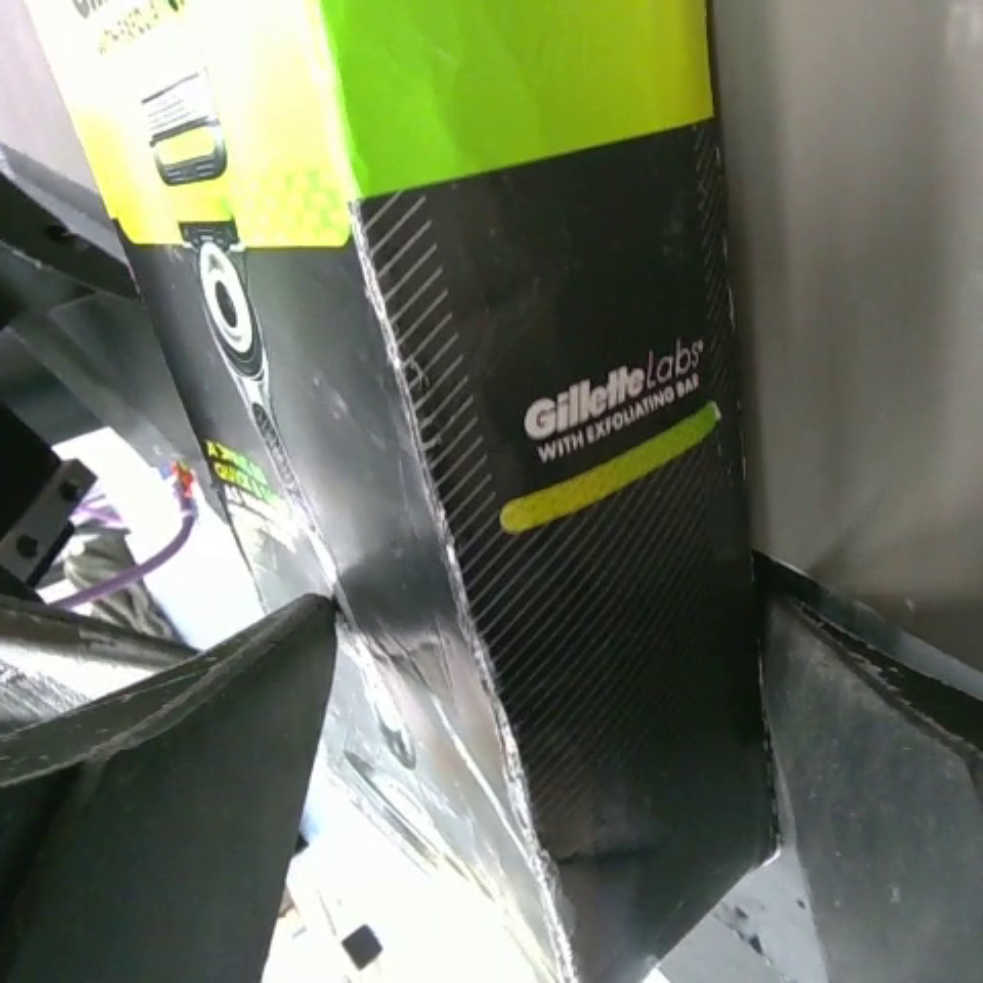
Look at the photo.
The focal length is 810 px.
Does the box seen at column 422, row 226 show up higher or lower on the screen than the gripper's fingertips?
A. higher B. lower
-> A. higher
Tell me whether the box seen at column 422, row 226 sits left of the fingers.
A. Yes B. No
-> A. Yes
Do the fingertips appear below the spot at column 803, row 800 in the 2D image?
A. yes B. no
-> B. no
